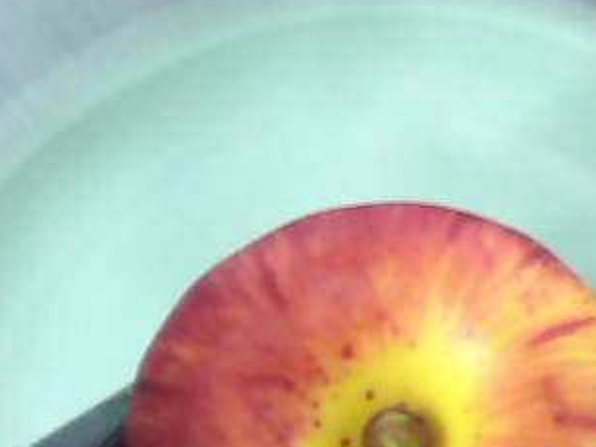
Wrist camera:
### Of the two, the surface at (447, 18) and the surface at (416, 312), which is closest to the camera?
The surface at (416, 312) sits closer.

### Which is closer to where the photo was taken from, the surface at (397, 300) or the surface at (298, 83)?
That would be the surface at (397, 300).

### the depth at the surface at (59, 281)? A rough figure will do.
Around 9 in.

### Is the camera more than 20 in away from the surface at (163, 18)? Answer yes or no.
No

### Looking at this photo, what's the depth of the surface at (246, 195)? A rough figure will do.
I'd estimate 9 in.

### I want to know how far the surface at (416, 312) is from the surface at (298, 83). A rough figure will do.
Estimated: 5 in.

